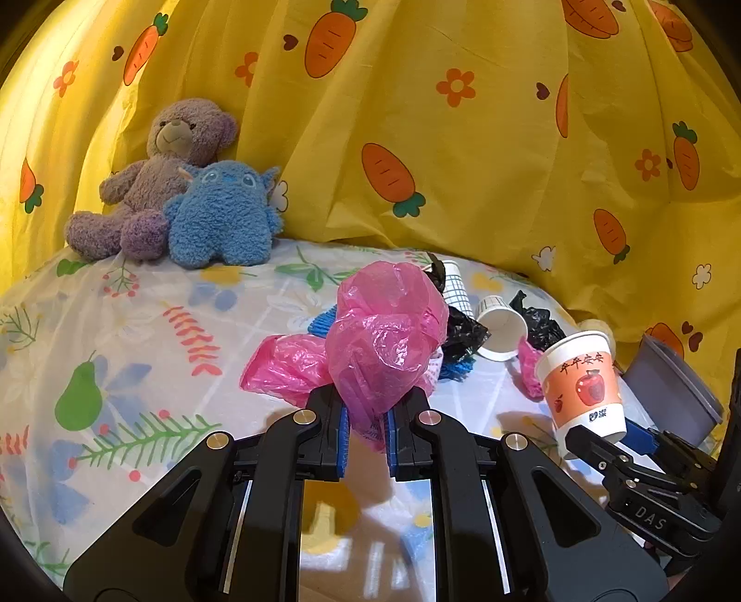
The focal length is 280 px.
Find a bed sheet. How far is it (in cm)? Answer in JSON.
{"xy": [160, 327], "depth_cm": 24.1}
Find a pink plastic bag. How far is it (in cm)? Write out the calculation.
Location: (387, 331)
Endpoints: (327, 337), (429, 362)
Apparent size = sqrt((429 - 327)^2 + (362 - 337)^2) = 105 px
Real size ≈ 3.3 cm
Depth = focal length * real size / apparent size = 280 * 3.3 / 105 = 8.8 cm
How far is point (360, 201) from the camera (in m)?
0.509
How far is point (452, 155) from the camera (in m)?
0.454
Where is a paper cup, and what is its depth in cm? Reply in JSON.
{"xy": [574, 373], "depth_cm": 15.0}
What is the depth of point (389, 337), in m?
0.082
